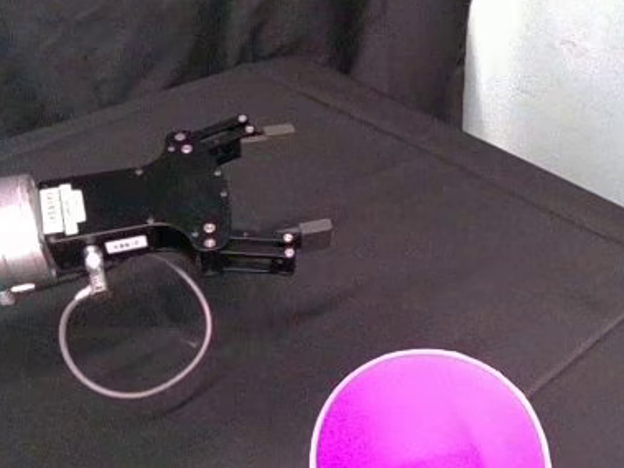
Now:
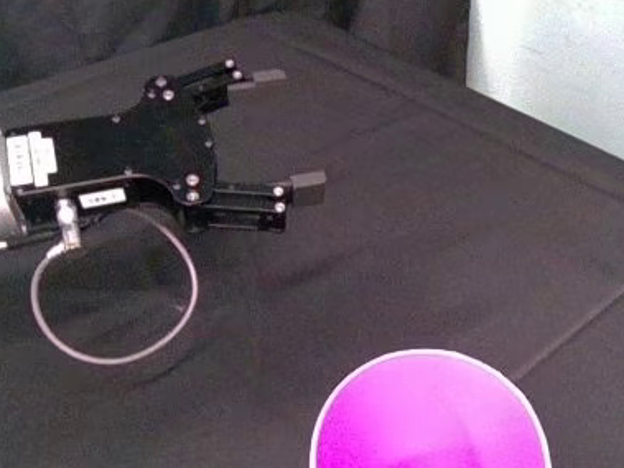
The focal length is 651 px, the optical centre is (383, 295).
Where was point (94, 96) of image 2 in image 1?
[108, 139]
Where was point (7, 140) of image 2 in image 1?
[40, 192]
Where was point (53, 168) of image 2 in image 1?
[82, 218]
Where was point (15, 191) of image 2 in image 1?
[48, 239]
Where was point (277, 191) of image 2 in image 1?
[287, 238]
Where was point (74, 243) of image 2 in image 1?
[101, 286]
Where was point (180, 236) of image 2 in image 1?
[195, 277]
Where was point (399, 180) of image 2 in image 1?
[399, 221]
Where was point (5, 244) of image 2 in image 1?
[33, 285]
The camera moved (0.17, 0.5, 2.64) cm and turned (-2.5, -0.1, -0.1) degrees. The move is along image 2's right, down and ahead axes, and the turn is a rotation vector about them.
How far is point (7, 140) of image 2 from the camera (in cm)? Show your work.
Match in image 1: (40, 192)
Lens distortion: small
Without the rotation = (40, 192) rotated by (2.5, 0.1, 0.1) degrees = (39, 162)
Parallax in x = 39 - 7 = 32 px
Pixels from centre = 39 - 383 = -344 px
Depth = (focal length * move right - pixels from centre * move ahead) / parallax = (651 * 0.17 - (-344) * 2.64) / 32 = (110.67 - (-908.16)) / 32 = 1018.83 / 32 = 31.8 cm
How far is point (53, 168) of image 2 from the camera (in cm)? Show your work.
Match in image 1: (82, 218)
Lens distortion: small
Without the rotation = (82, 218) rotated by (2.5, 0.1, 0.1) degrees = (82, 189)
Parallax in x = 82 - 53 = 29 px
Pixels from centre = 82 - 383 = -301 px
Depth = (focal length * move right - pixels from centre * move ahead) / parallax = (651 * 0.17 - (-301) * 2.64) / 29 = (110.67 - (-794.64)) / 29 = 905.31 / 29 = 31.2 cm
